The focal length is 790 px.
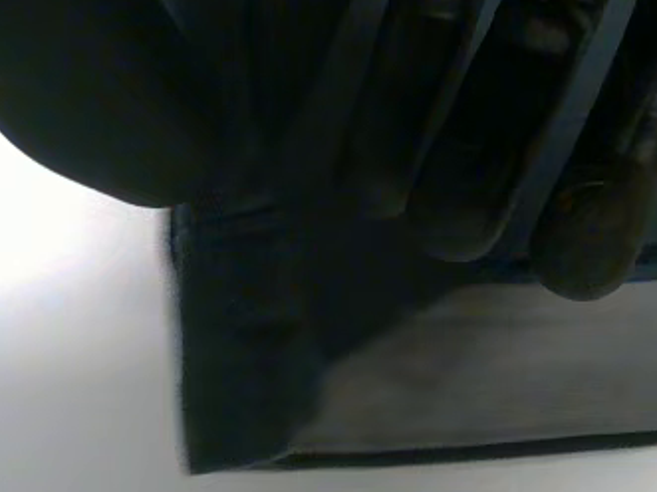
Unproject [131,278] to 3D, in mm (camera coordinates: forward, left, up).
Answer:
(238, 59, -10)

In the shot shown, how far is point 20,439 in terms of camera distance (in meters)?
0.226

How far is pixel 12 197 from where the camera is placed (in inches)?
9.41

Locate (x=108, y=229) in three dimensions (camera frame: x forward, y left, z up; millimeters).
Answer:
(240, 67, 5)

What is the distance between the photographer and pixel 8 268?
0.770ft

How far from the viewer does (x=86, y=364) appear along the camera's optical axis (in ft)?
0.760

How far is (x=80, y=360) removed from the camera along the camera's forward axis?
0.760 ft

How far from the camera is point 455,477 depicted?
23.5 centimetres

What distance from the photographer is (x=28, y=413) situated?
0.227 m

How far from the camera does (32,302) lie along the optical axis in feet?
0.766

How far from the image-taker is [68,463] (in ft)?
0.741

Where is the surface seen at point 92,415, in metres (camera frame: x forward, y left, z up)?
(0.229, 0.069, -0.050)
